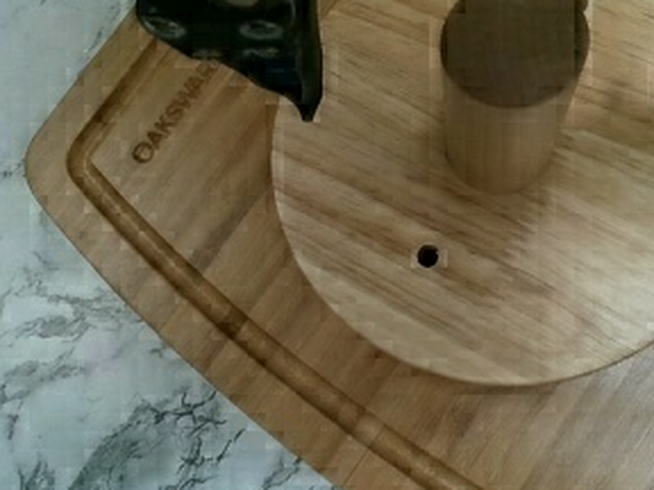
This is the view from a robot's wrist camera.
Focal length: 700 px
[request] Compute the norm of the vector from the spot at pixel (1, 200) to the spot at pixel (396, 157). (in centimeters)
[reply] 16.9 cm
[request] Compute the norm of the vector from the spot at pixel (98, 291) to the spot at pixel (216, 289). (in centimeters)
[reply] 5.7 cm
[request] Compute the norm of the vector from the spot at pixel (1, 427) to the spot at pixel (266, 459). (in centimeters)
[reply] 10.4 cm
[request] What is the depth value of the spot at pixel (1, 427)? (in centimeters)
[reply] 27.0 cm
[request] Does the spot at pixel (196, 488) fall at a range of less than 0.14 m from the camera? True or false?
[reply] false
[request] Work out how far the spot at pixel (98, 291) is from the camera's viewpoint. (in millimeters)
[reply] 272 mm
